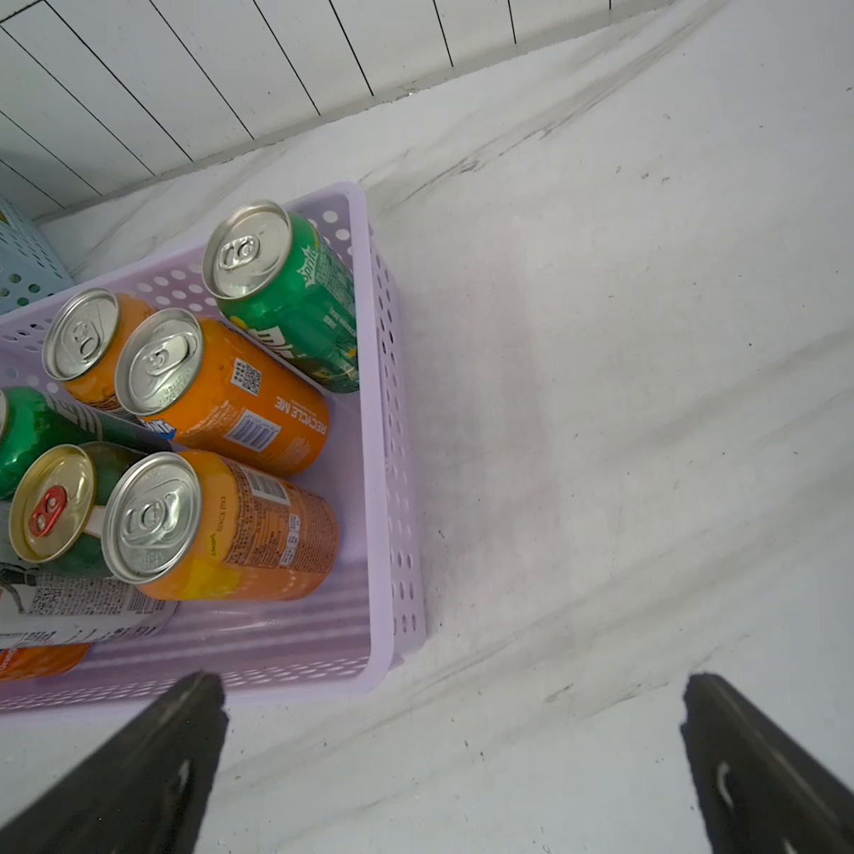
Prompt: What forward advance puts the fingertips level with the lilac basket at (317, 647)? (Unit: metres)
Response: Approx. 0.142 metres.

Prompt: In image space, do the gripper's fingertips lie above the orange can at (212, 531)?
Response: No.

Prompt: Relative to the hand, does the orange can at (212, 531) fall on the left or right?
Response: I'd say left.

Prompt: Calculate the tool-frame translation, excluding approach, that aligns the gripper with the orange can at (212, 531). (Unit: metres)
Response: Move 0.107 metres left and 0.044 metres down.

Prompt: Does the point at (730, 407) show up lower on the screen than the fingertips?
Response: No.

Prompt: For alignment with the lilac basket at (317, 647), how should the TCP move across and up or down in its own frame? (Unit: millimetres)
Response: Go 85 millimetres left and 155 millimetres down.

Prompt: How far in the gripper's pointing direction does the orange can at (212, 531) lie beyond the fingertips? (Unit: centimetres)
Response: I'd say 10.5 centimetres.

